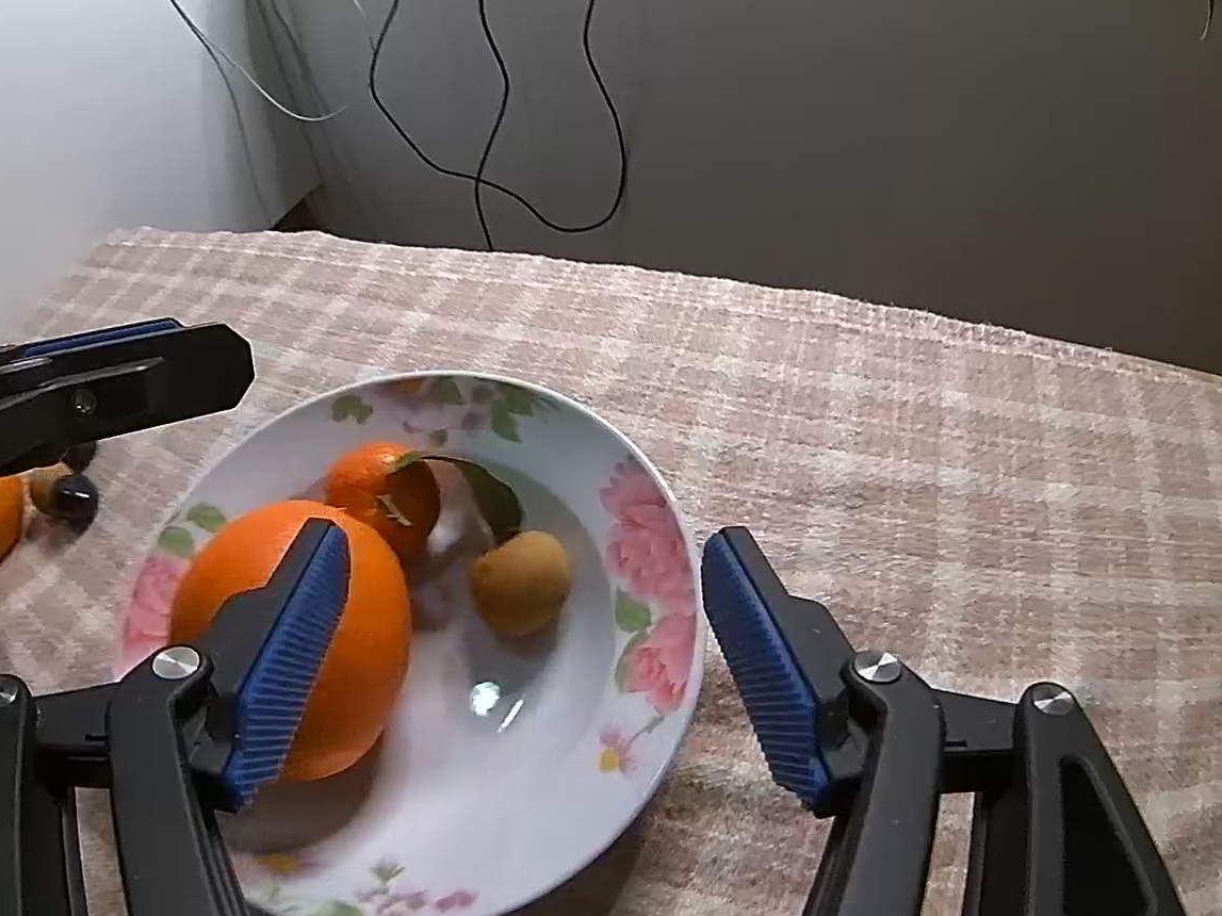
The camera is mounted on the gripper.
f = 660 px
The brown fruit located at (524, 579) — how wide is it in reality? No need to be exact.

29 mm

